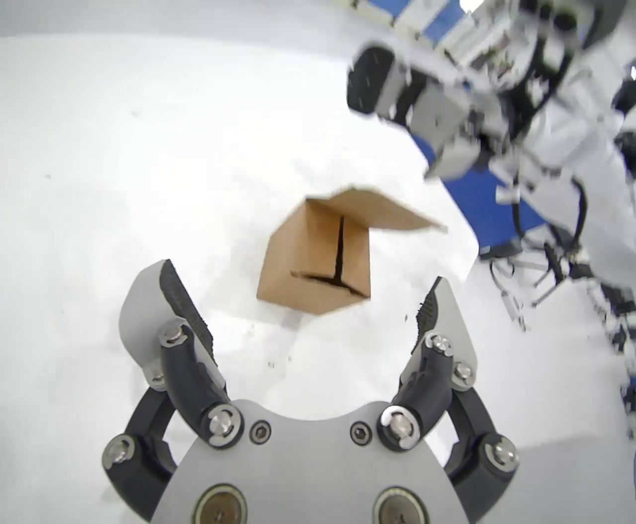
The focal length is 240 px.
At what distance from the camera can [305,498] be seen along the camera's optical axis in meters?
0.049

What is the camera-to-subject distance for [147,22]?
116.3cm

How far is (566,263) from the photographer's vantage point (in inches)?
111.93

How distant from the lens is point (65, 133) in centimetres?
19.7

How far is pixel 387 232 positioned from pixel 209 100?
0.328 metres

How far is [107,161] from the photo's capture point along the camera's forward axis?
0.210m

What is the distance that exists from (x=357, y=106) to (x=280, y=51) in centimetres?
35.5

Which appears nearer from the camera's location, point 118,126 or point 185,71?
point 118,126

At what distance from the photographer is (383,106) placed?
8.47 inches

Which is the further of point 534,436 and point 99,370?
point 534,436

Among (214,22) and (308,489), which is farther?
(214,22)

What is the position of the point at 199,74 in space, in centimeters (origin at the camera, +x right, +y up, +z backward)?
(-15.0, 26.6, -30.9)

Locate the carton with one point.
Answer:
(318, 263)

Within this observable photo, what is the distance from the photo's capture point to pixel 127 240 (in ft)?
0.654

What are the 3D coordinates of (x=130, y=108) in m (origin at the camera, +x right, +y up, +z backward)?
(-0.191, 0.171, -0.240)

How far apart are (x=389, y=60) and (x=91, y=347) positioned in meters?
0.326

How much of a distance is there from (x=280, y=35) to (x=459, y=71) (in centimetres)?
543.3

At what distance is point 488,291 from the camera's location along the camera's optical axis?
215.9 centimetres
